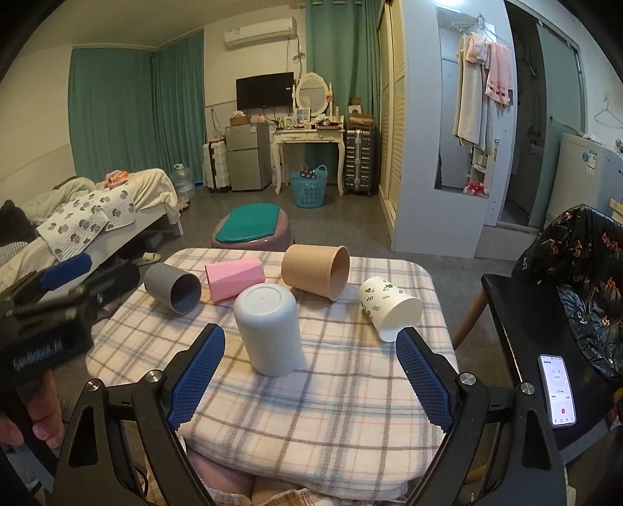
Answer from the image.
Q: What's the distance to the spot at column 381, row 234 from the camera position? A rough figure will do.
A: Looks like 1.7 m.
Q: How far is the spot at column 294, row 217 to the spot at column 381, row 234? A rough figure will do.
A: Best guess: 0.7 m.
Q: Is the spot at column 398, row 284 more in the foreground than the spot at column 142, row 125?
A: yes
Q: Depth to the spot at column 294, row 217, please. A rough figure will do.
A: It's 2.0 m away.
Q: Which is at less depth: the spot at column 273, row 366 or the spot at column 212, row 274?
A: It's the spot at column 273, row 366.
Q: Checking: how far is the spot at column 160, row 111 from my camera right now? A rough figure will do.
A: It's 2.6 m away.
